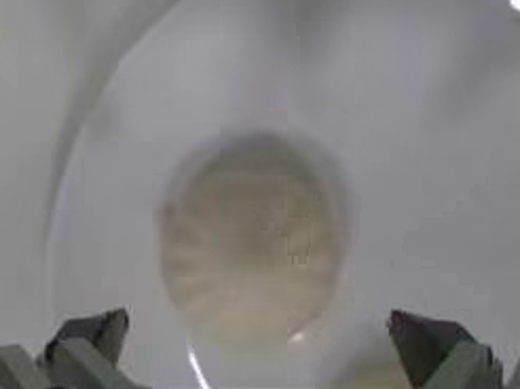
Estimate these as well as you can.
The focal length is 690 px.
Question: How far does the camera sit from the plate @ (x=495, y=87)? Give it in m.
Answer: Approximately 0.324 m.

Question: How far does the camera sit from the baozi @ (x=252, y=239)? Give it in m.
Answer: Approximately 0.322 m.

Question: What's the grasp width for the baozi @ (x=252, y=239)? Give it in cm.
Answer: 8.3 cm or so.

